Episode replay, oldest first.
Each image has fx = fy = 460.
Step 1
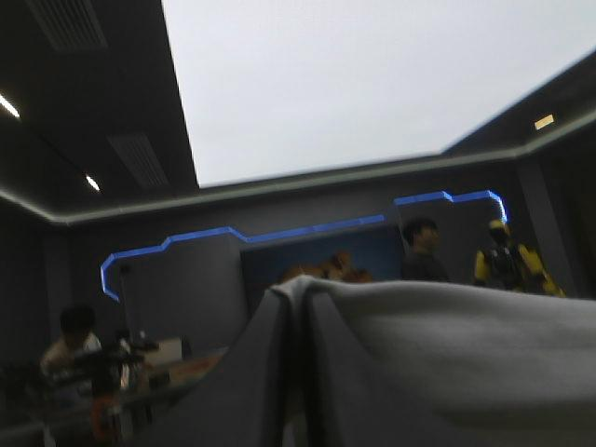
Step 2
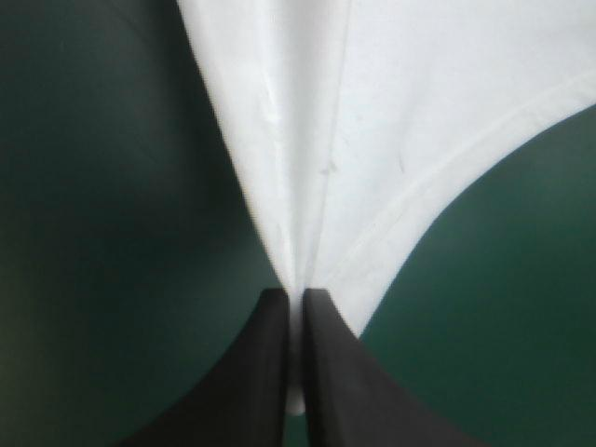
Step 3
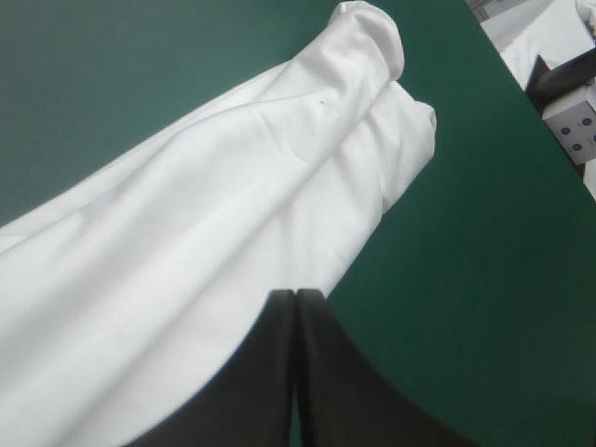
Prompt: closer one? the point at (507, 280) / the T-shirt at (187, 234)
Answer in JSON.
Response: {"answer": "T-shirt at (187, 234)"}

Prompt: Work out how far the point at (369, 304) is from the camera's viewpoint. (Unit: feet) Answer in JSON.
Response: {"answer_ft": 1.0}

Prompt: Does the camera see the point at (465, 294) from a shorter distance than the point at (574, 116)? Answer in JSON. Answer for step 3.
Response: {"answer": true}

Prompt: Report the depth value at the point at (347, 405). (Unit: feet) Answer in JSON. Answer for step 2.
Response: {"answer_ft": 0.2}

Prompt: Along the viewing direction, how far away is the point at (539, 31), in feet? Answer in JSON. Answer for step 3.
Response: {"answer_ft": 2.3}

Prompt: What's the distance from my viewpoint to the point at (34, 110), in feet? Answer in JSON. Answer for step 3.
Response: {"answer_ft": 0.8}

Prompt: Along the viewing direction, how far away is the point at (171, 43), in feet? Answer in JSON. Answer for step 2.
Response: {"answer_ft": 0.9}

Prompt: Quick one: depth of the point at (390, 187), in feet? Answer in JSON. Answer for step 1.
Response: {"answer_ft": 10.9}

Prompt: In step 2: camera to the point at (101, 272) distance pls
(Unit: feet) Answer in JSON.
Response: {"answer_ft": 0.8}

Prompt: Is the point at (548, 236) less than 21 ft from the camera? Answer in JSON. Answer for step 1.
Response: {"answer": true}

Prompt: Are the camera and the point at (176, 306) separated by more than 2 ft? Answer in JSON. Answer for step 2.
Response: {"answer": false}

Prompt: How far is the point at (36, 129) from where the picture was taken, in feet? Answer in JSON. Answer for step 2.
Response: {"answer_ft": 0.8}

